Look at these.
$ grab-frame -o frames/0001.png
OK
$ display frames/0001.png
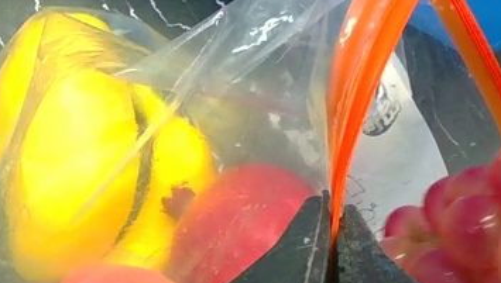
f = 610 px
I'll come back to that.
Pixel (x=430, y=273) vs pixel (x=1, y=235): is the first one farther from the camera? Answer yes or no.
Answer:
No
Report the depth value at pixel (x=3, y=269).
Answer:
As far as I can tell, pixel (x=3, y=269) is 29cm from the camera.
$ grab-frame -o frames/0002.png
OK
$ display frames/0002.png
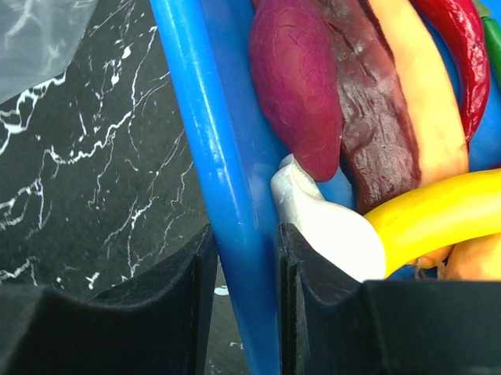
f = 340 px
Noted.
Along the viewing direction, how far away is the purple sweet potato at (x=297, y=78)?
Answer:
Measured from the camera, the purple sweet potato at (x=297, y=78) is 17cm away.
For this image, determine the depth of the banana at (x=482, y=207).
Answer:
The distance between the lens and the banana at (x=482, y=207) is 17cm.
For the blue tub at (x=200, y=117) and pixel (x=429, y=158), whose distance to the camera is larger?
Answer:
Between the blue tub at (x=200, y=117) and pixel (x=429, y=158), the more distant from the lens is pixel (x=429, y=158).
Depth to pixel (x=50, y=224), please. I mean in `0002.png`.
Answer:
Pixel (x=50, y=224) sits 29cm from the camera.
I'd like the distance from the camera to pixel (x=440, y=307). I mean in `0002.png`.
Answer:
In camera coordinates, pixel (x=440, y=307) has a depth of 3cm.
